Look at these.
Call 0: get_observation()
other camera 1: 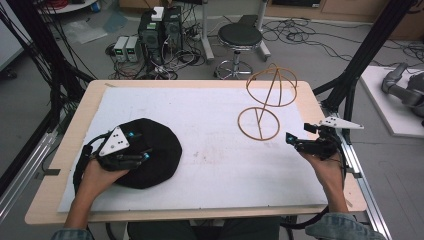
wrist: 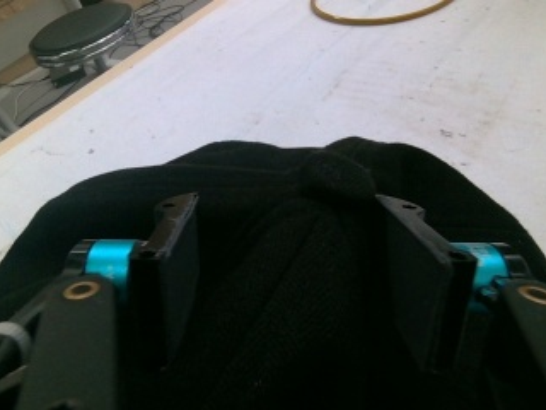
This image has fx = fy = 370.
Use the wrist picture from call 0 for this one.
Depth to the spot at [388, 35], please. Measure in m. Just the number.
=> 0.356
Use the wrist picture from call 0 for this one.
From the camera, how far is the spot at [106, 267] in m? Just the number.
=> 0.074
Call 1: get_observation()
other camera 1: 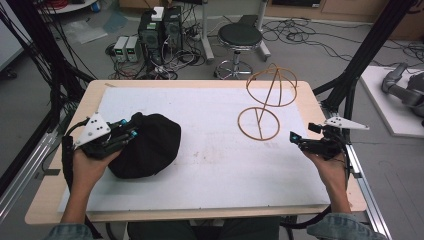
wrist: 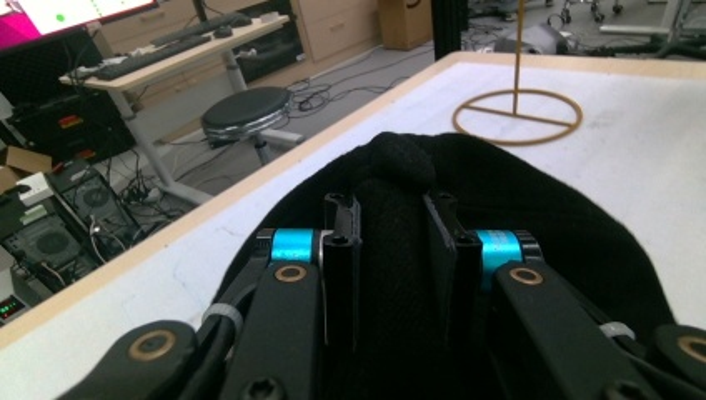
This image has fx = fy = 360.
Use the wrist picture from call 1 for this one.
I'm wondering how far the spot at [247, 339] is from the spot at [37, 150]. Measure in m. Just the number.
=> 2.827
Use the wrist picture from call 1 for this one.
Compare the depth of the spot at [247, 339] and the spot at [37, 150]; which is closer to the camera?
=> spot at [247, 339]
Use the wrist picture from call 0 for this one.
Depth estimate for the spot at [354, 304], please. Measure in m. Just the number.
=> 0.094
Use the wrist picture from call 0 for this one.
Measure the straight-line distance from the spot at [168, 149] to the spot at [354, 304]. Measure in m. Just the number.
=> 0.241
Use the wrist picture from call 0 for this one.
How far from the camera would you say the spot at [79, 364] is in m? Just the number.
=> 0.050
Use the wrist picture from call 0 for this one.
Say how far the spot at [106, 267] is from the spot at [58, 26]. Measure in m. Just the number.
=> 1.268
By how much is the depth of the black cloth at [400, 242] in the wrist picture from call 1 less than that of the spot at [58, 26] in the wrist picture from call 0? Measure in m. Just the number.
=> 0.957
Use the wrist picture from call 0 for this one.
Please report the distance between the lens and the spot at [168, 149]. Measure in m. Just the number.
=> 0.298
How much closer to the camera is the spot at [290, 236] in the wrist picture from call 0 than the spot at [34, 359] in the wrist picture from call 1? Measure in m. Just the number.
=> 0.204
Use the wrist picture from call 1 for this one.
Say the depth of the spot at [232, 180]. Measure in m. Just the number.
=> 1.803
